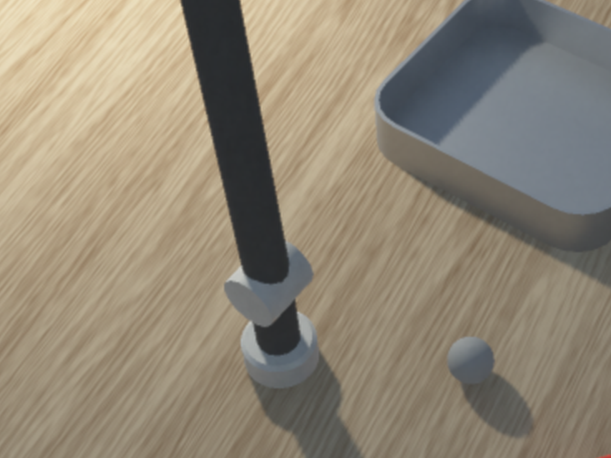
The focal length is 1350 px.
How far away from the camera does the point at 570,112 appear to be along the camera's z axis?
1.431 metres

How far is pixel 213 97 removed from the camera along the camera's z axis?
3.217ft

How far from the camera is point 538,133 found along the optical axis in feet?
4.643

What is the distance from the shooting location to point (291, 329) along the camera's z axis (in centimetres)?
120.7

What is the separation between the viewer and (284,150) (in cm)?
143.3

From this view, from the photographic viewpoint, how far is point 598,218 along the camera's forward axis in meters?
1.279

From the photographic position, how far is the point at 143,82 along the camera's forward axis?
1515mm

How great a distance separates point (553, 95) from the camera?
1448 millimetres

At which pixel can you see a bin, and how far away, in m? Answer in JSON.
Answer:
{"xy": [538, 116], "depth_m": 1.430}

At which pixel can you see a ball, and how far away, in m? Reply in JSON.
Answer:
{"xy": [470, 360], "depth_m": 1.202}
